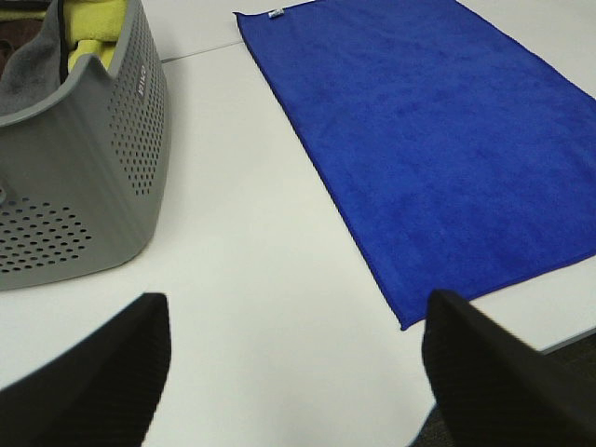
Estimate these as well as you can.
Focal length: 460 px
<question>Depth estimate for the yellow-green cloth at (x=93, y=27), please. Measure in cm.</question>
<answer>Roughly 47.1 cm from the viewpoint.</answer>
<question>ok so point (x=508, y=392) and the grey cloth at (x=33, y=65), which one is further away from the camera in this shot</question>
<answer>the grey cloth at (x=33, y=65)</answer>
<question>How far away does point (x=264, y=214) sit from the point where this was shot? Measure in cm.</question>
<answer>I'd say 48.1 cm.</answer>
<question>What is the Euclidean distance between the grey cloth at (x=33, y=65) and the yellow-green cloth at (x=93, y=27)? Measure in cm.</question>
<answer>My estimate is 7.0 cm.</answer>
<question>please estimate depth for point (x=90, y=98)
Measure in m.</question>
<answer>Somewhere near 0.334 m.</answer>
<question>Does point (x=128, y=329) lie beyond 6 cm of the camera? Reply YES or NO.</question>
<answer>YES</answer>
